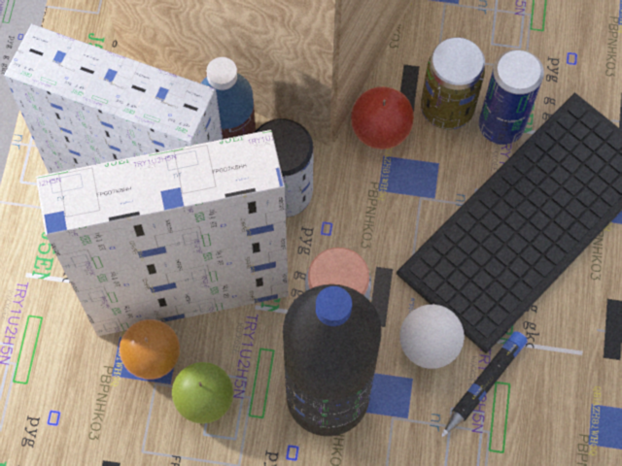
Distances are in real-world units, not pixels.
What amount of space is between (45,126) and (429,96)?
42.5 centimetres

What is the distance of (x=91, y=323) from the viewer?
4.493 feet

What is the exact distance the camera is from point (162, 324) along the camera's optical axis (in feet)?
4.489

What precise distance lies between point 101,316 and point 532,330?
1.497 ft

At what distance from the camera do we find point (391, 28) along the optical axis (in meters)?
1.513

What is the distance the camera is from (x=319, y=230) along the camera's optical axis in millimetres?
1456

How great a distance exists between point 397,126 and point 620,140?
0.255 metres

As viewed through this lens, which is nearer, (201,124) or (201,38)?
(201,124)

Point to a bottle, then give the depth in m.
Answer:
[329, 358], 1.140 m

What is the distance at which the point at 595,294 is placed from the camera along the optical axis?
1.431 meters

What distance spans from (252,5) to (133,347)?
36.6 cm

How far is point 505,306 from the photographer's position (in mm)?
1408

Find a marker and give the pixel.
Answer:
[486,381]

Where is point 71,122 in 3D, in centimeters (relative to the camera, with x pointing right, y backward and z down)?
(-22.7, -125.0, -10.4)

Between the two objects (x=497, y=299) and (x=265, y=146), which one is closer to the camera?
(x=265, y=146)

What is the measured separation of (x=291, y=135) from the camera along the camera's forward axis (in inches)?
53.67

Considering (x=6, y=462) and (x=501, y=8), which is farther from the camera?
(x=501, y=8)

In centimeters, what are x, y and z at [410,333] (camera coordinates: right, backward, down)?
(10.2, -135.5, 10.3)

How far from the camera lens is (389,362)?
1402 millimetres
